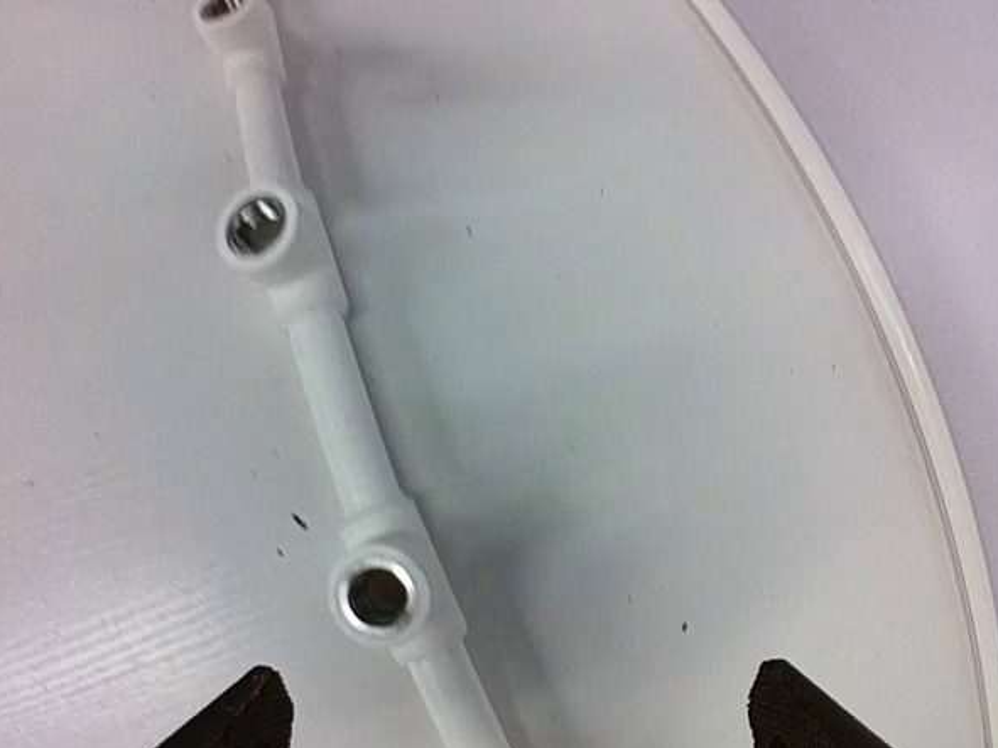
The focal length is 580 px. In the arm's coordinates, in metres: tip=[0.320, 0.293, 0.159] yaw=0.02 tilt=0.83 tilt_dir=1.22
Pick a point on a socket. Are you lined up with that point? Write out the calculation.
Socket: pixel (377, 593)
Spot straight below the gripper: (414, 638)
Offset right in the picture: about -0.012 m
Offset up in the picture: about 0.015 m
Picture right, in the arm's axes = (cos(yaw), sin(yaw)) = (cos(0.02), sin(0.02)) = (1.000, 0.020)
Picture up, in the arm's axes = (-sin(yaw), cos(yaw)) = (-0.020, 1.000)
Move = offset right * picture right + offset up * picture up = -0.012 * (1.000, 0.020) + 0.015 * (-0.020, 1.000) = (-0.012, 0.015) m
New position = tip + move = (0.320, 0.293) + (-0.012, 0.015) = (0.308, 0.308) m
Distance to move = sqrt((-0.012)^2 + 0.015^2) = 0.019 m
Lined up (within 0.02 m)? 0.019 < 0.02, so yes
